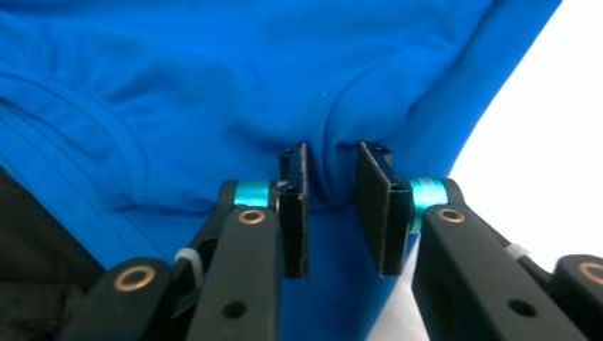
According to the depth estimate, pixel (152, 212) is 0.15 metres from the camera.
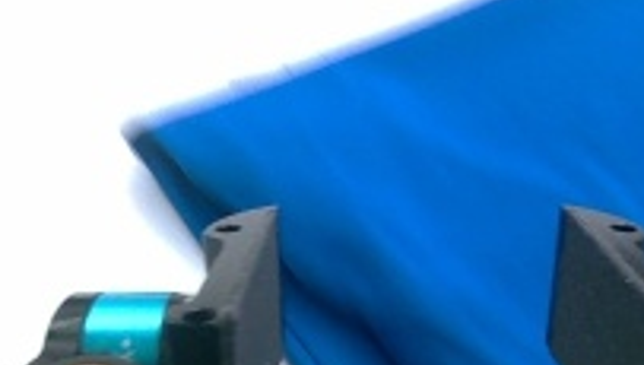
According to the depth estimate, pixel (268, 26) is 0.24 metres from the camera.
